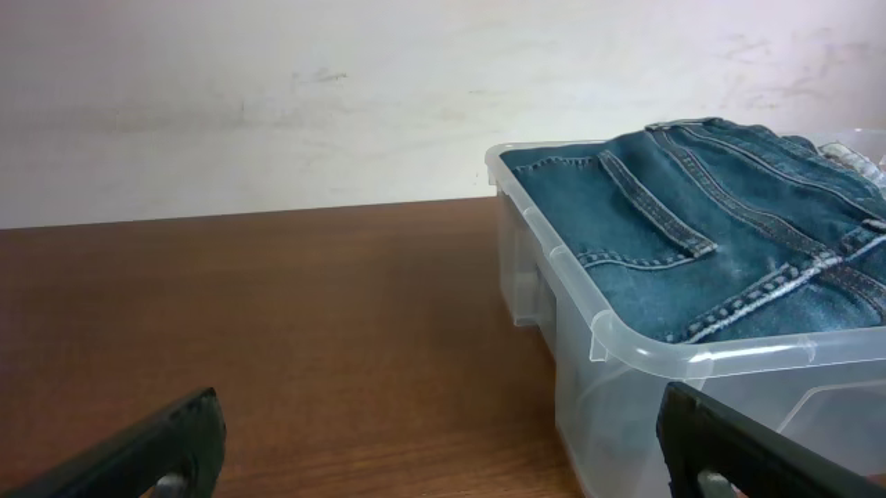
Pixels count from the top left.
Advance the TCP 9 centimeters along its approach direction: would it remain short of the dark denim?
Yes
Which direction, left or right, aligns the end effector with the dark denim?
Right
